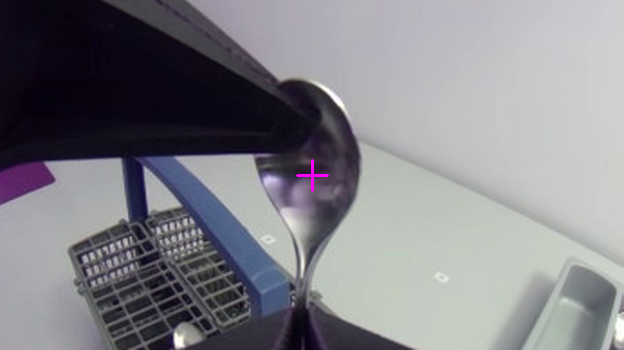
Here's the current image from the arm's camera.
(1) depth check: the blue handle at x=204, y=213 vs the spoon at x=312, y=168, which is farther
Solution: The blue handle.
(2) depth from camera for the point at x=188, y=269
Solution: 302 mm.
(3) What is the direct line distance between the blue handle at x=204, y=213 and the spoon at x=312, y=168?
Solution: 122 mm.
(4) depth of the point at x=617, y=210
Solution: 540 mm.
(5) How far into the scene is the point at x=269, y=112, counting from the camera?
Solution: 94 mm.
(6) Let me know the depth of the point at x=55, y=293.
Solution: 409 mm.
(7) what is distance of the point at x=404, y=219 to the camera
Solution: 612 mm.
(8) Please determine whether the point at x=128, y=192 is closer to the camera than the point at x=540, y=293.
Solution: Yes.
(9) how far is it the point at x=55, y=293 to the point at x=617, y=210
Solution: 831 mm.
